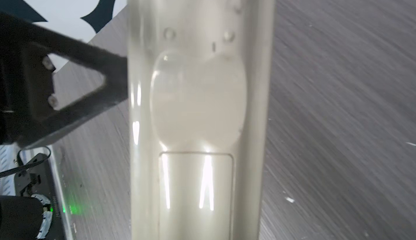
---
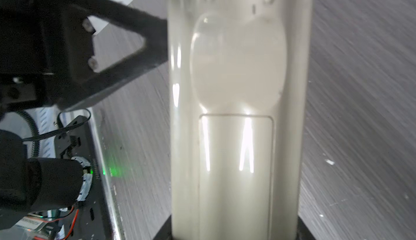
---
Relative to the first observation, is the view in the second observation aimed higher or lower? lower
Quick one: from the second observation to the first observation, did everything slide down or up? down
